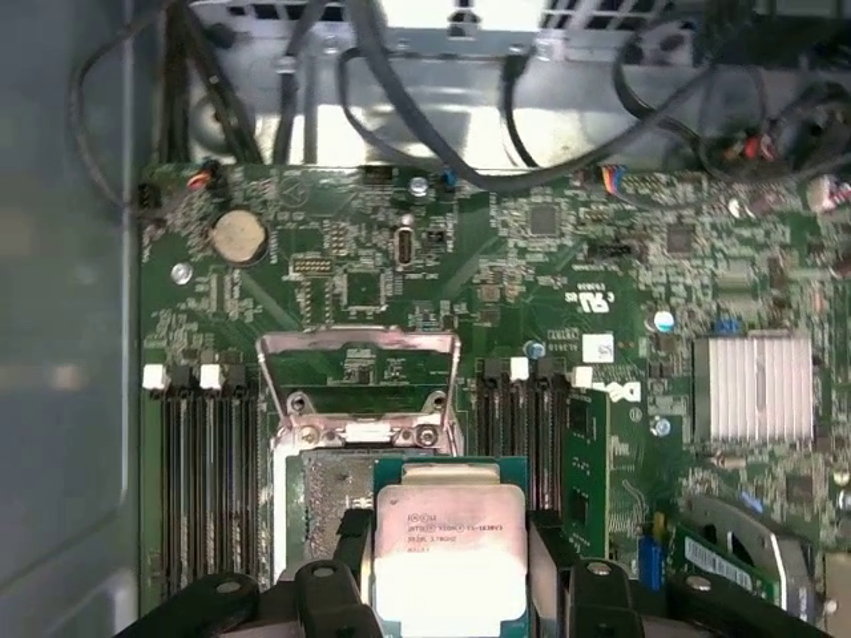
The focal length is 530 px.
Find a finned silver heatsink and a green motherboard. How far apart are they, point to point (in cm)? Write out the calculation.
Finned silver heatsink: pixel (751, 379), depth: about 21.1 cm
Green motherboard: pixel (604, 318), depth: about 21.8 cm
Offset across the image: about 6.3 cm
Depth offset = 21.8 - 21.1 = 0.7 cm
Straight-line distance = sqrt(offset across the image^2 + depth offset^2) = sqrt(6.3^2 + 0.7^2) = 6.3 cm
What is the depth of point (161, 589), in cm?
20.4
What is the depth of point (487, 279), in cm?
21.6
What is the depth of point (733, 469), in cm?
22.0
